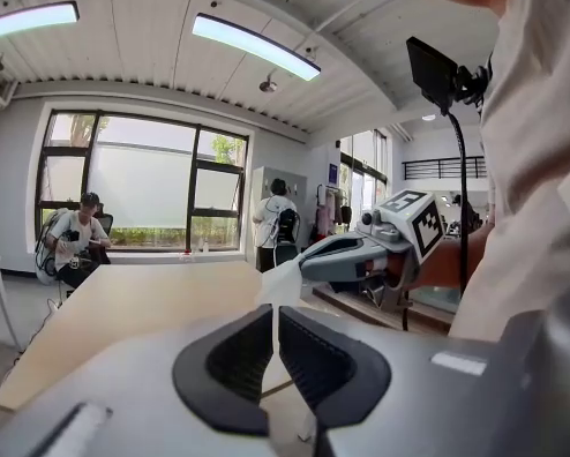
How much is the distance from the surface at [113, 187] to the surface at [376, 264]?
=> 345 centimetres.
Looking at this photo, is the surface at [375, 229] or the surface at [202, 225] farther from where the picture was taken?
=> The surface at [202, 225].
I need the actual distance from the surface at [160, 110] to the surface at [276, 249], not the on-screen one.
=> 282 centimetres.
What distance separates the surface at [202, 225] from the surface at [375, 229]?
=> 322 centimetres.
How much distance separates the camera from the surface at [160, 110]?
=> 202 centimetres.
Say which is nearer to the lens: the surface at [276, 249] or the surface at [376, 264].
=> The surface at [376, 264].
Find which of the surface at [113, 187] and the surface at [313, 147] lies farther from the camera.
=> The surface at [313, 147].
